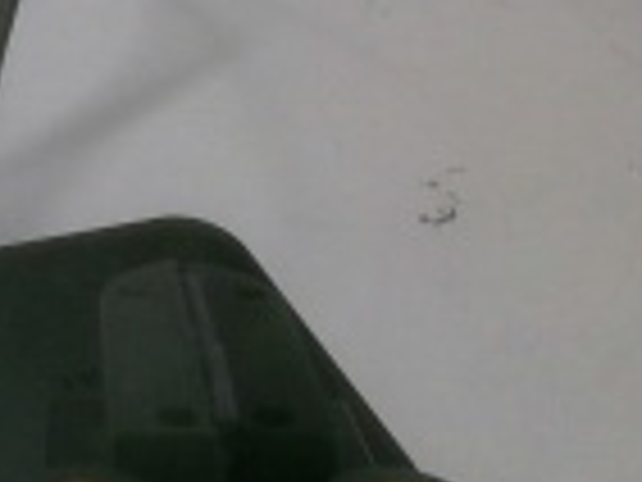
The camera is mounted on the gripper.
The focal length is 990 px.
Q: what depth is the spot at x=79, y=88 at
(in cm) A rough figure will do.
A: 26 centimeters.
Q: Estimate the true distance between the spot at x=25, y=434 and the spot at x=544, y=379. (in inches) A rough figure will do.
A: 6 inches.
